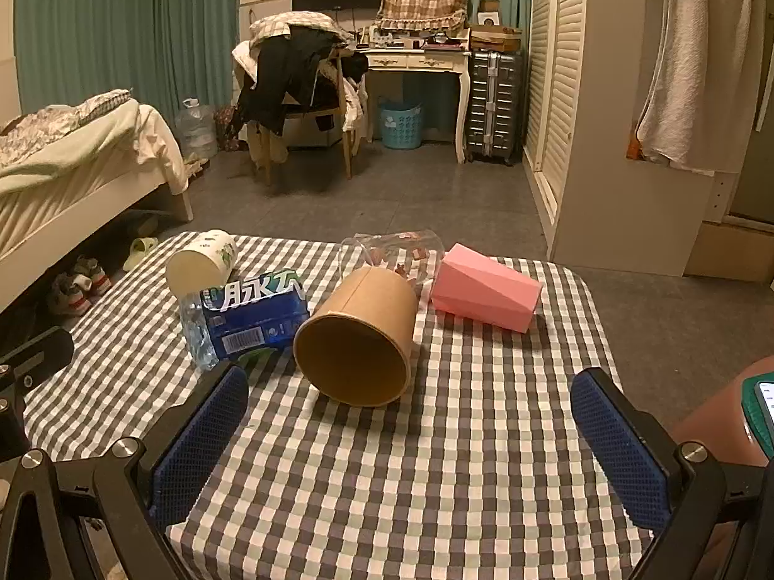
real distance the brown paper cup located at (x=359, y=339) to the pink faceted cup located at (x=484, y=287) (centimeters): 12.1
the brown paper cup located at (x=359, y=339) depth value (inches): 13.2
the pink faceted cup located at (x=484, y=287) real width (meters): 0.059
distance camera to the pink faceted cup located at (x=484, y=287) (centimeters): 34.8
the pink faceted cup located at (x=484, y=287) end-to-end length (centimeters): 9.6
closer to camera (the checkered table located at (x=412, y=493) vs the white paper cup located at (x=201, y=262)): checkered table
